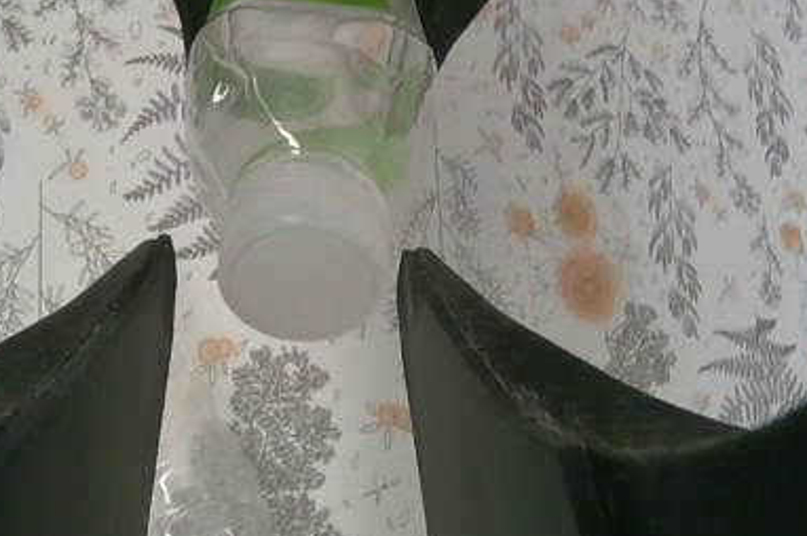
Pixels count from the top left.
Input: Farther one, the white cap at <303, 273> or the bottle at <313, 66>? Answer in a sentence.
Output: It would be the bottle.
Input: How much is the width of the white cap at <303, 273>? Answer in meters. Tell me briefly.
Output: Around 0.032 m across.
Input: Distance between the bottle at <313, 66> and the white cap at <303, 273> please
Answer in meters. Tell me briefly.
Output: 0.048 m
